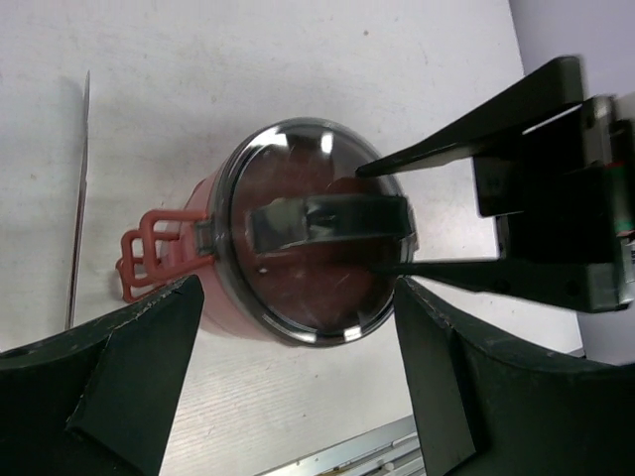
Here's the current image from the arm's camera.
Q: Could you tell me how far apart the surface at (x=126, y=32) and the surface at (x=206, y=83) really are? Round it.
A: Roughly 0.08 meters
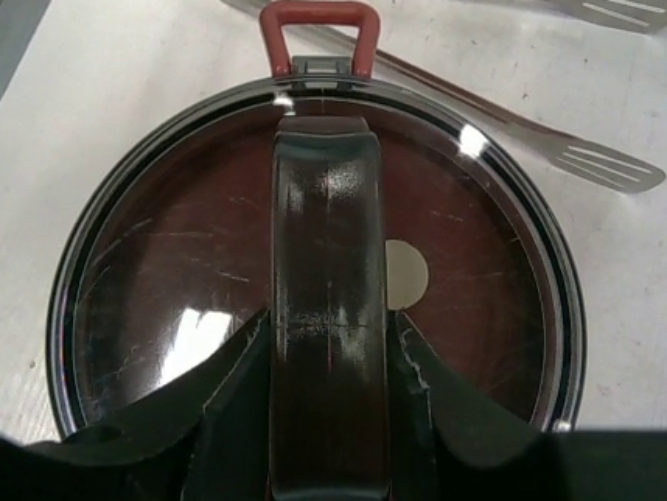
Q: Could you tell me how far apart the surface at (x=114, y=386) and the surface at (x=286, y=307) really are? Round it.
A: Roughly 0.06 meters
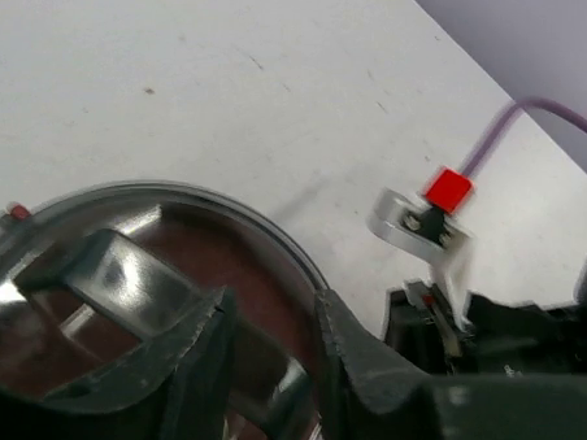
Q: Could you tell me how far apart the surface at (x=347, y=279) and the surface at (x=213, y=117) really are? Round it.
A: Roughly 0.18 meters
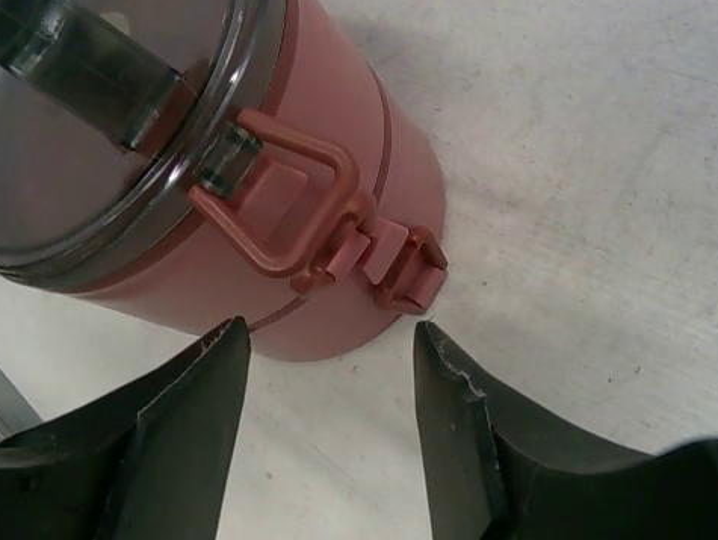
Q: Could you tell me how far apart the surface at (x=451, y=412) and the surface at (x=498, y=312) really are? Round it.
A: Roughly 0.17 meters
